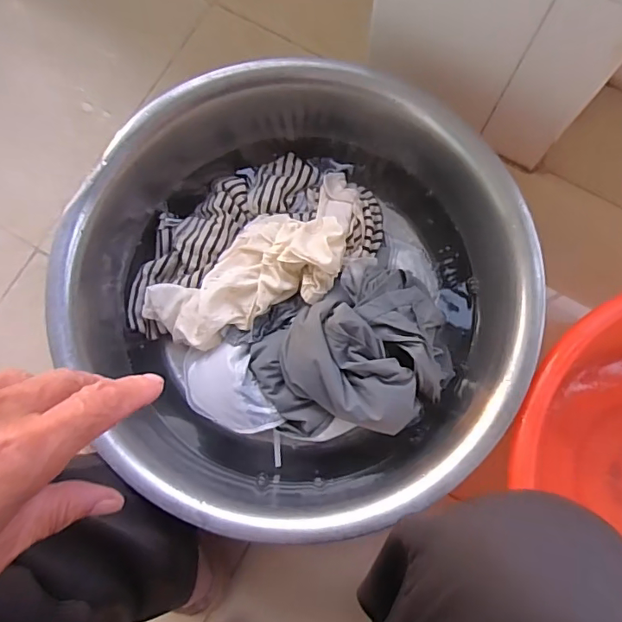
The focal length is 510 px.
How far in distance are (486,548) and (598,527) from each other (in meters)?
0.07

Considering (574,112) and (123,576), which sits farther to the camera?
(574,112)

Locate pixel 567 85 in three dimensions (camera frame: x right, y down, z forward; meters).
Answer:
(0.306, -0.270, 0.603)

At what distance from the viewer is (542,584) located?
9.85 inches

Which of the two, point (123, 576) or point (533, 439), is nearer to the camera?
point (123, 576)

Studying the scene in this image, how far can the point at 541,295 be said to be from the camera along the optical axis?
582mm

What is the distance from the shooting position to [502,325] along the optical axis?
0.61 meters

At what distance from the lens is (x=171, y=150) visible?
738 mm

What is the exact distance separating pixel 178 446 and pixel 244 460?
116mm

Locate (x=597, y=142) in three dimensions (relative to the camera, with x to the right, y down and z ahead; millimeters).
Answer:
(450, -265, 794)

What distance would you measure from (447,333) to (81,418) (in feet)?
1.78

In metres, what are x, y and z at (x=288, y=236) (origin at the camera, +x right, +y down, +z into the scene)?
(-0.028, -0.095, 0.639)

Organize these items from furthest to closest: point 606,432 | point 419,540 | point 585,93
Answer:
point 606,432, point 585,93, point 419,540

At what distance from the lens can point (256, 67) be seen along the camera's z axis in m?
0.64

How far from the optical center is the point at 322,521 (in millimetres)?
537

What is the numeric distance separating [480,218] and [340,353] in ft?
0.84

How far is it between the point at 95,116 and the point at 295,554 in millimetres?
751

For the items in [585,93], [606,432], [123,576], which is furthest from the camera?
[606,432]

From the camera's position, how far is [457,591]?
265 millimetres

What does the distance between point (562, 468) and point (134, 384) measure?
659mm

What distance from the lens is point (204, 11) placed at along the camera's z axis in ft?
2.85

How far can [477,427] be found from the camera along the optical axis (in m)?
0.56
